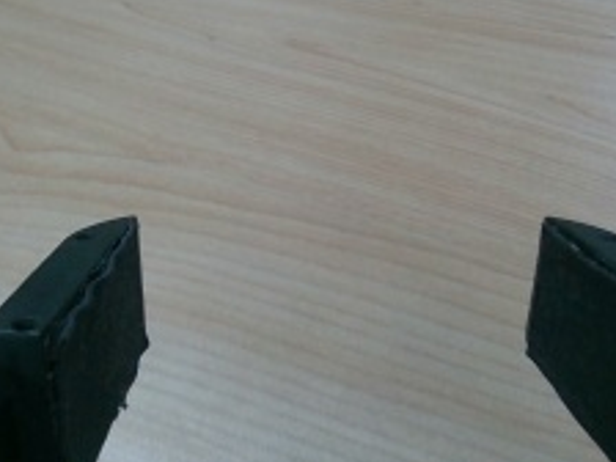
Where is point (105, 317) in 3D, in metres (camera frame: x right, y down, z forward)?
(-0.028, 0.012, 0.081)

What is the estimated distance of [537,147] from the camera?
0.23 meters

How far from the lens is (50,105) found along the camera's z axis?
0.24 m

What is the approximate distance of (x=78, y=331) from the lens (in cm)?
7.2

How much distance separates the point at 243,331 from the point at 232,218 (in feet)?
0.15

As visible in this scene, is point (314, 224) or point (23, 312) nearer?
point (23, 312)

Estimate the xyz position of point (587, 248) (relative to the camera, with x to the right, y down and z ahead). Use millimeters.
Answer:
(40, 3, 87)

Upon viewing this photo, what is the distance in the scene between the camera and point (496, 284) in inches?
7.35

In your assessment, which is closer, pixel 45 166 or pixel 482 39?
pixel 45 166

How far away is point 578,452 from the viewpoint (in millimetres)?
154

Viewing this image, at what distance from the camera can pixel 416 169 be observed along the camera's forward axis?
0.22 meters

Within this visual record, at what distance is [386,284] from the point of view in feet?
0.61

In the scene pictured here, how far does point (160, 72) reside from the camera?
0.844 ft

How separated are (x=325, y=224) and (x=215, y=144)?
0.188ft

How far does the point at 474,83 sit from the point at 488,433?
151 millimetres

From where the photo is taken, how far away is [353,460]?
0.15m

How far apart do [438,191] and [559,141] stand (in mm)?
56

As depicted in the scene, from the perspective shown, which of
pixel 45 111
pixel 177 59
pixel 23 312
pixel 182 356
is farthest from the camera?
pixel 177 59

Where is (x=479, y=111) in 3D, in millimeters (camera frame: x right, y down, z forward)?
(69, -48, 242)

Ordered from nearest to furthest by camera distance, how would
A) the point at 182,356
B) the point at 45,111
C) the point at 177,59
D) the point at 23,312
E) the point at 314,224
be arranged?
the point at 23,312
the point at 182,356
the point at 314,224
the point at 45,111
the point at 177,59

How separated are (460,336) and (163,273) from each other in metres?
0.09

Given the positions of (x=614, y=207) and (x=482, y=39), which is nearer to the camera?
(x=614, y=207)

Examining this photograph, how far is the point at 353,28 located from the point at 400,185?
10.4 centimetres
